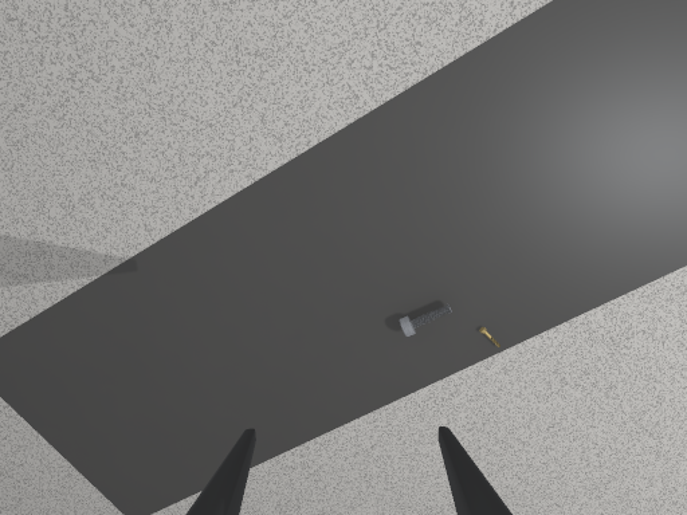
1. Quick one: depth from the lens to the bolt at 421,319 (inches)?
13.1
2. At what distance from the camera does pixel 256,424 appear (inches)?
15.0
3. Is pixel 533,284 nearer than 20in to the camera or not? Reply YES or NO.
YES
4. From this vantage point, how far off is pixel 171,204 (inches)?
12.3
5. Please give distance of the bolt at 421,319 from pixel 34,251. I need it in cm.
30.5
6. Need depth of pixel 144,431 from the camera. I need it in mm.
385
